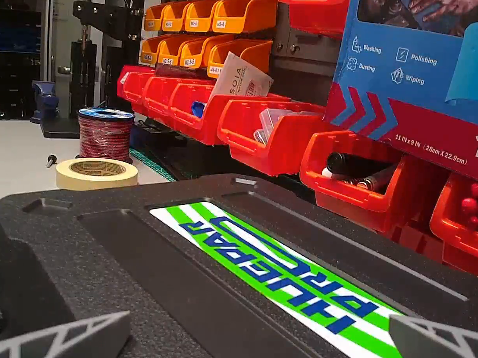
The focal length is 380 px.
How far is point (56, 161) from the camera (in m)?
0.627
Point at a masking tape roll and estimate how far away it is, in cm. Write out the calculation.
Pixel: (85, 172)
Edges: (56, 174), (137, 172)
Size in pixels = √((137 - 56)² + (174 - 172)²) = 81 px
Real size ≈ 11.2 cm
Depth = focal length · real size / size in pixels = 380 · 11.2 / 81 = 52.5 cm
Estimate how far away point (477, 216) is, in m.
0.256
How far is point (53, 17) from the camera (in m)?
1.871
